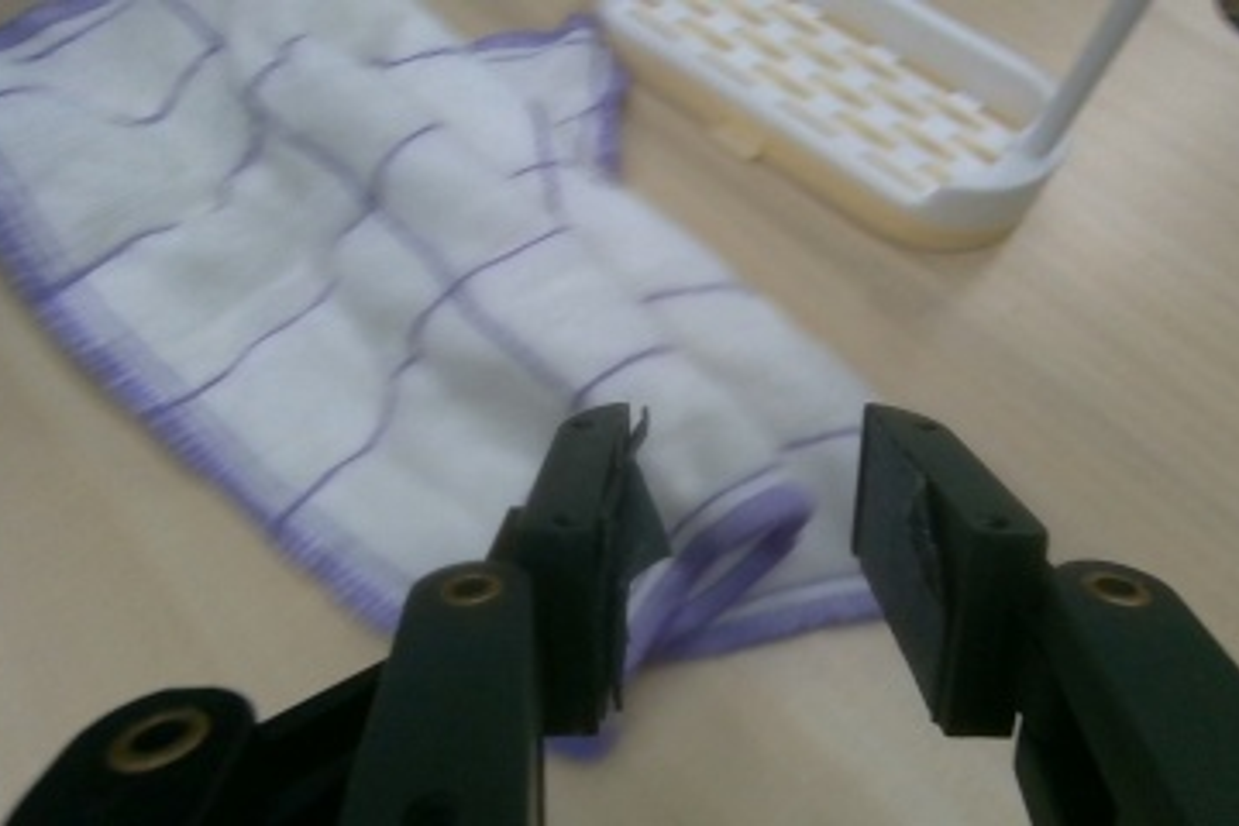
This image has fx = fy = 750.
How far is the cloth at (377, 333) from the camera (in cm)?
20.2
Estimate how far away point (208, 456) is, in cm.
18.6
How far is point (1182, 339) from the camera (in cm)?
21.3
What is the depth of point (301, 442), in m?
0.19
